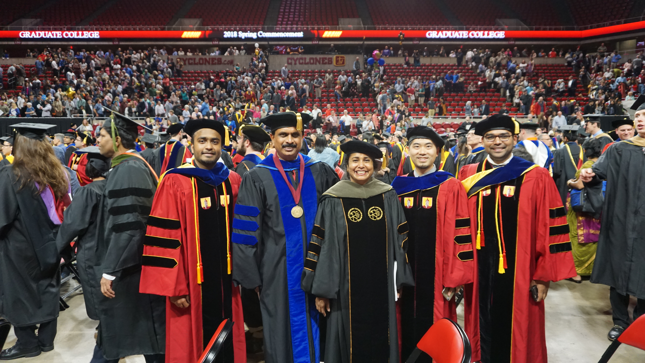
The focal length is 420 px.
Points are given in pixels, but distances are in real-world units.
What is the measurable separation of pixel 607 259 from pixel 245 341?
330cm

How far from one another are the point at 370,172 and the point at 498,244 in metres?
1.13

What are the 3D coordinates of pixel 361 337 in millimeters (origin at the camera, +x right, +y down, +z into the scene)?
(265, 1052, 2852)

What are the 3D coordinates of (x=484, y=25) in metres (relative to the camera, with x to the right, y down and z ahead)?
(10.99, -10.55, 28.61)

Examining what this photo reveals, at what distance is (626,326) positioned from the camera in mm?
3920

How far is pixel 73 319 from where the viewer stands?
4523 millimetres

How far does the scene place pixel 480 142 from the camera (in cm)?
553

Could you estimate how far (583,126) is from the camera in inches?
504

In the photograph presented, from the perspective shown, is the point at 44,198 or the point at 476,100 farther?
the point at 476,100

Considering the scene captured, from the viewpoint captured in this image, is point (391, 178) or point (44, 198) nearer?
point (44, 198)

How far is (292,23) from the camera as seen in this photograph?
92.6 ft

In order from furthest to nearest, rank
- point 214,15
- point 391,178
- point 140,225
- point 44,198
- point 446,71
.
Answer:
point 214,15
point 446,71
point 391,178
point 44,198
point 140,225

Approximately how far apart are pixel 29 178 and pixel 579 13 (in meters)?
33.9

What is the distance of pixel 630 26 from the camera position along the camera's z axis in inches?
923

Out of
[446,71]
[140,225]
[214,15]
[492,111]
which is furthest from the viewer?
[214,15]

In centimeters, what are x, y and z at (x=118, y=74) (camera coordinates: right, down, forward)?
(-1032, -542, 2131)

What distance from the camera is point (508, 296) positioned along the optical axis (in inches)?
121

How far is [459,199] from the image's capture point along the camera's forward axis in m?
3.06

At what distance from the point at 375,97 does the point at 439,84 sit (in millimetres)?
3072

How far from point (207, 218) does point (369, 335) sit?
1.37 meters

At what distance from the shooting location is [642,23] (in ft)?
74.6

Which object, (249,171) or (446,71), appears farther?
(446,71)

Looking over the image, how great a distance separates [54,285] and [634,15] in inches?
1236
